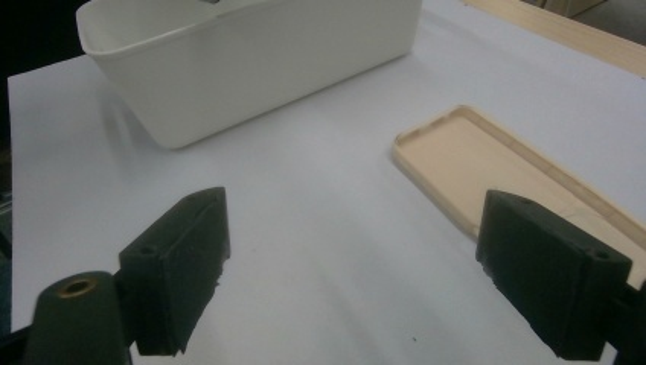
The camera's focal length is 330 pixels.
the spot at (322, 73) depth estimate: 29.0 centimeters
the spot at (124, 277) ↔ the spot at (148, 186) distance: 21.1 centimeters
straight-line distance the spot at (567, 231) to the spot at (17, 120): 43.2 centimeters
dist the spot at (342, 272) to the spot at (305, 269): 2.2 centimeters
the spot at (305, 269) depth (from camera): 20.2 centimeters
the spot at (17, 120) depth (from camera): 31.8 centimeters
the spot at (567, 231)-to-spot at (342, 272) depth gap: 12.7 centimeters
